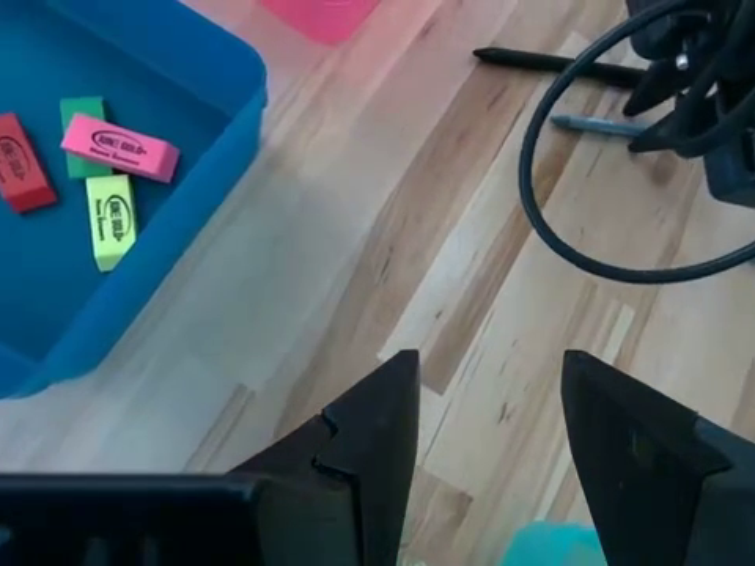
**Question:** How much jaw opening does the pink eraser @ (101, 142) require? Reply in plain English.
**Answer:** Looks like 0.022m.

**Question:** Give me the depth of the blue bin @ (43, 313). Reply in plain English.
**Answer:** About 0.252m from the camera.

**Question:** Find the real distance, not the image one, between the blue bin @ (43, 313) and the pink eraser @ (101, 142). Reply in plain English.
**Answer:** Roughly 0.092m.

